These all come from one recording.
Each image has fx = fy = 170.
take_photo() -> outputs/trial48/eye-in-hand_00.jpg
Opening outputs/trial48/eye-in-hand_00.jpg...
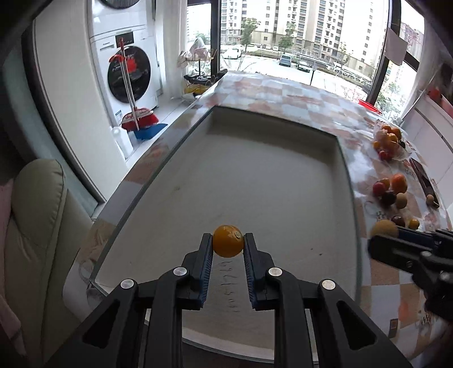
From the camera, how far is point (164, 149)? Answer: It's 9.5 inches away.
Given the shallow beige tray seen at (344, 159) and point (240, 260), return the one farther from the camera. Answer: I'd go with the shallow beige tray seen at (344, 159).
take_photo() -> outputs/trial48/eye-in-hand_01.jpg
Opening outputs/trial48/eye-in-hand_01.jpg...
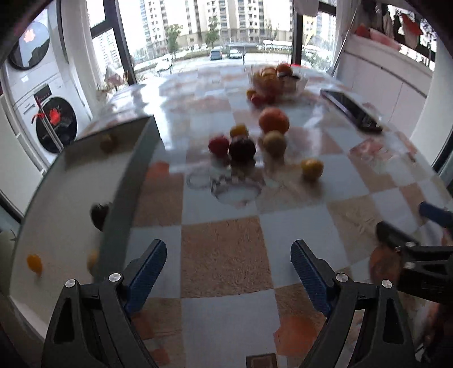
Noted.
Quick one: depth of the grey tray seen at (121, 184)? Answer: It's about 5.1 inches away.
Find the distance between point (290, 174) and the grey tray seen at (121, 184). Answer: I'd say 6.2 inches.
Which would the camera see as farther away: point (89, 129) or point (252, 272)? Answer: point (89, 129)
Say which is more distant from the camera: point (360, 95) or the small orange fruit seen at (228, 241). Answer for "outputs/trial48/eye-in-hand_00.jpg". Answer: Point (360, 95), I'd say.
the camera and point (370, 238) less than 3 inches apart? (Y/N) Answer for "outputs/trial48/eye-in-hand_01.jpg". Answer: N
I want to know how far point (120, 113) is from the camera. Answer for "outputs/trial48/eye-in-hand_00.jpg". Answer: 40.7 inches, roughly.
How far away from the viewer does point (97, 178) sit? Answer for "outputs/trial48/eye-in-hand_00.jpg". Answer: 28.9 inches from the camera.
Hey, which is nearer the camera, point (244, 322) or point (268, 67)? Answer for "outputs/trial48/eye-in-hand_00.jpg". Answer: Pretty sure it's point (244, 322).
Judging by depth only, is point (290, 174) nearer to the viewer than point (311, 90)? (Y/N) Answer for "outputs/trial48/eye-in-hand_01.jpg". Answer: Y
